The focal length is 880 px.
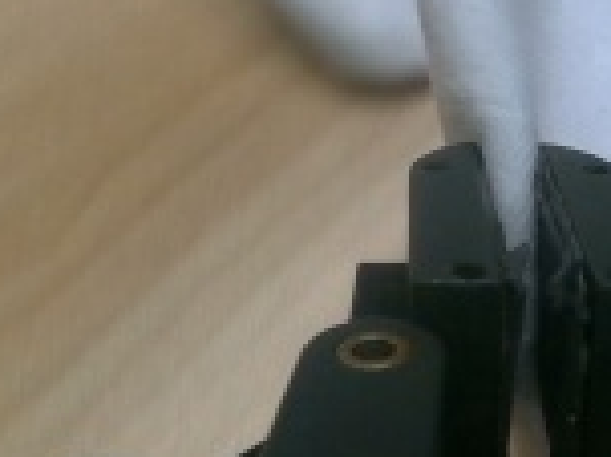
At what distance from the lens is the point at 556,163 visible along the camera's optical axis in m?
0.10

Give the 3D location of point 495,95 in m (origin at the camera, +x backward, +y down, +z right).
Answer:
(-0.121, -0.019, 0.027)

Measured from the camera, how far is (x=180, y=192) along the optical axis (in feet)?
0.56

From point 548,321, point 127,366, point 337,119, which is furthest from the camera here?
point 337,119

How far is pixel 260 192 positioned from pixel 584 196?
0.09 metres

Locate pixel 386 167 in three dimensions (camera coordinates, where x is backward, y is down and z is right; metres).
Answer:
(-0.171, -0.012, 0.016)

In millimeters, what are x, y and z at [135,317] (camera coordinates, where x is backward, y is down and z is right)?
(-160, 16, -29)

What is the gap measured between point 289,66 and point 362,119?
0.02 metres

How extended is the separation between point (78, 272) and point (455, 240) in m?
0.09

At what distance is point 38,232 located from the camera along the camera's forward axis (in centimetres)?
16.9

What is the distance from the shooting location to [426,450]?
63 mm

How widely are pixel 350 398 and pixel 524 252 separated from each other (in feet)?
0.14

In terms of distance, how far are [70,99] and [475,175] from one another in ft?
0.34

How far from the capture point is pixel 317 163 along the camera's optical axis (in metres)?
0.17

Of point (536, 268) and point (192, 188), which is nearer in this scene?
point (536, 268)

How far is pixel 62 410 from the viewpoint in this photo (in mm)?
154

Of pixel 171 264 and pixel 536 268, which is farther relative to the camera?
pixel 171 264

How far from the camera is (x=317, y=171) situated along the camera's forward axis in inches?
6.77

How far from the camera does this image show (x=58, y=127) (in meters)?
0.18

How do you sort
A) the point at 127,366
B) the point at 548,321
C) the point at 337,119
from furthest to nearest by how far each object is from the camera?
1. the point at 337,119
2. the point at 127,366
3. the point at 548,321

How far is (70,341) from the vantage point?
0.16 meters

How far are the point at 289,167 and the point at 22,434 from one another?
6.6 centimetres
